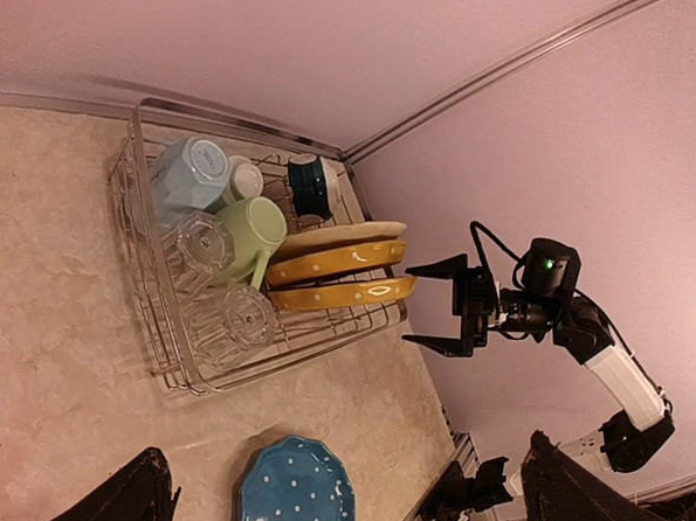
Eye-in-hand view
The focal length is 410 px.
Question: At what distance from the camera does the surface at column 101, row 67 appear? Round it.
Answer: 40 centimeters

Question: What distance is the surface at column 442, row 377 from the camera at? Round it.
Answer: 94 centimeters

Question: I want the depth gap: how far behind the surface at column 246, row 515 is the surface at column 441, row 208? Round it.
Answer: 54 centimeters

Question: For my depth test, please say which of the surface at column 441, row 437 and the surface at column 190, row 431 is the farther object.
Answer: the surface at column 441, row 437

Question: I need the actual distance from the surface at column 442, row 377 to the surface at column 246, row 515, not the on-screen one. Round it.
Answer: 65 centimeters

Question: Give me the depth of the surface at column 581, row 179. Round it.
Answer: 75 centimeters

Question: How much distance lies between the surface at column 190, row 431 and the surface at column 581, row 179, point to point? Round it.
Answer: 82 centimeters

